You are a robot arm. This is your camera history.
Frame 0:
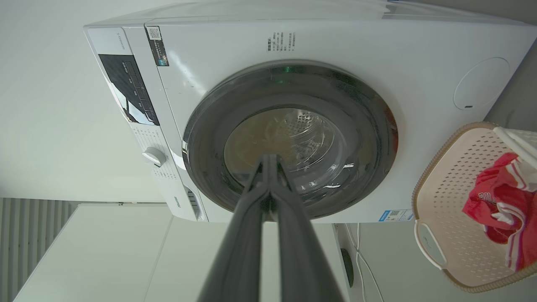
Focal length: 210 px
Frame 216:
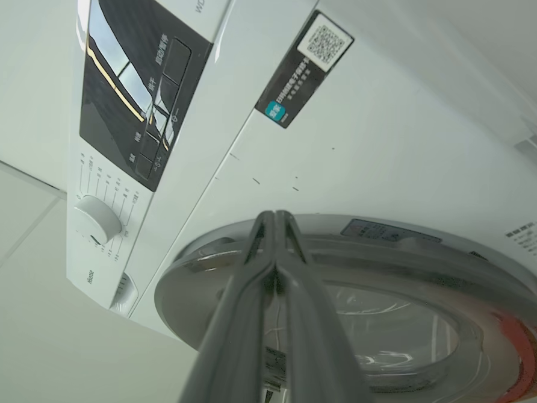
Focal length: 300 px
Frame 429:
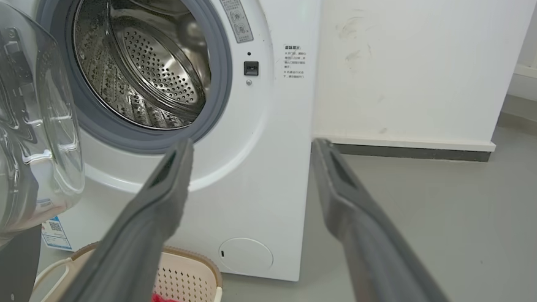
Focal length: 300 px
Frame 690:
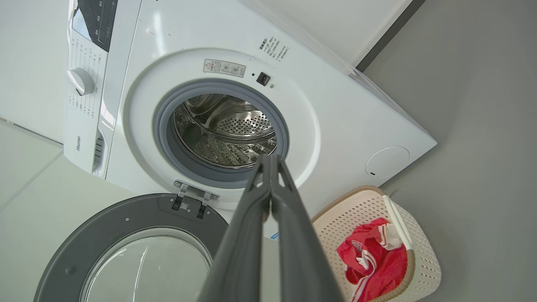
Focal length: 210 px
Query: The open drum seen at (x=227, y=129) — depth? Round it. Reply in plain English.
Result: That's 92 centimeters.
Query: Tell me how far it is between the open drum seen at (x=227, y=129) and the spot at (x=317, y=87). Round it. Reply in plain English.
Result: 57 centimeters
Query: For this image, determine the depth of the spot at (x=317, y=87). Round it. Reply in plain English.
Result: Close to 42 centimeters.
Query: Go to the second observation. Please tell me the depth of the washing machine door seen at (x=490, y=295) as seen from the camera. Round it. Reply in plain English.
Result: Maybe 22 centimeters.
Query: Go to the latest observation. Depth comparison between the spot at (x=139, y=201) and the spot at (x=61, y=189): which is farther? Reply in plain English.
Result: The spot at (x=61, y=189) is further.
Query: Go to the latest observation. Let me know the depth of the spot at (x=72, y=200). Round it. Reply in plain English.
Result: The depth is 111 centimeters.
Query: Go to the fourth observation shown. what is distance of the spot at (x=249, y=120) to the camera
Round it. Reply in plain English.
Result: The camera is 91 centimeters from the spot at (x=249, y=120).
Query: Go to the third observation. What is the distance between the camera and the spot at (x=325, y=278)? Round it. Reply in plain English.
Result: I'd say 71 centimeters.
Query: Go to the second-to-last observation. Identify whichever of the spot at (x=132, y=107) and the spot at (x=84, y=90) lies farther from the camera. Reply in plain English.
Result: Looks like the spot at (x=132, y=107).
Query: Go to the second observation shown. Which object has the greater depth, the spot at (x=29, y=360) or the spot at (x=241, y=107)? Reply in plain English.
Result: That would be the spot at (x=29, y=360).
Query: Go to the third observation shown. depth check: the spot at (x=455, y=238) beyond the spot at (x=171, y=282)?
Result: yes
